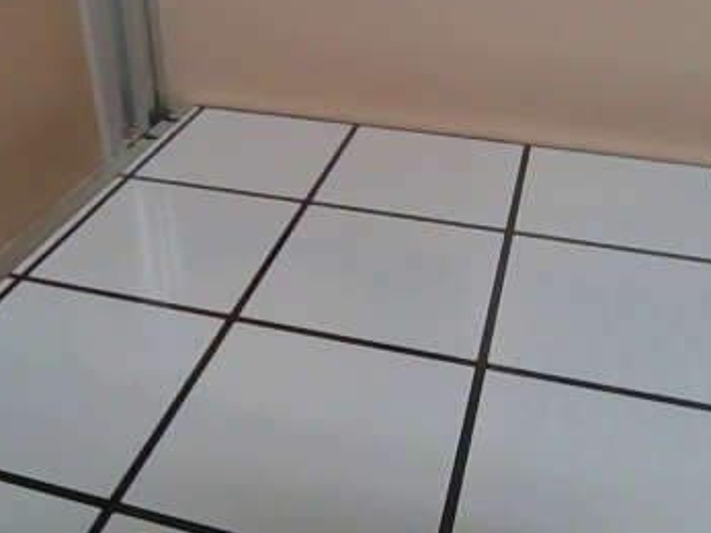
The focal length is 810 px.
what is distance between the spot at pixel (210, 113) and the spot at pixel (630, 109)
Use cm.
Roughly 25.2 centimetres.

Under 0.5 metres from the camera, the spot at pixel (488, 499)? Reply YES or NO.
YES

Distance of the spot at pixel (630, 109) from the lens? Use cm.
Somewhere near 48.6 centimetres.

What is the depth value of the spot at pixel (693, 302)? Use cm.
Approximately 34.3 centimetres.

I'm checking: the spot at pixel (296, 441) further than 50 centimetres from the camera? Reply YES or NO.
NO

